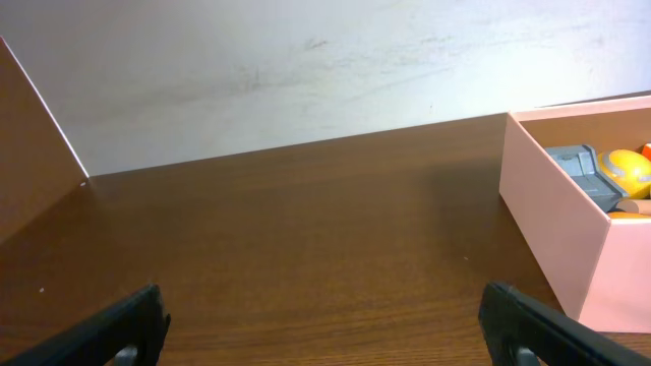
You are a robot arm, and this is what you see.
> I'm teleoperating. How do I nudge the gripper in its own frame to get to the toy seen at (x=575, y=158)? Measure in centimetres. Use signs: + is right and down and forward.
22.8, 3.9, 21.0
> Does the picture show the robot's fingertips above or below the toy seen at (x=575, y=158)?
below
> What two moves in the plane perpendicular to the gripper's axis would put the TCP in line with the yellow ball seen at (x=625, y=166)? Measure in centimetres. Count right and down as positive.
28.2, 4.9
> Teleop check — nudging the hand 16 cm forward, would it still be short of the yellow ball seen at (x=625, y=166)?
yep
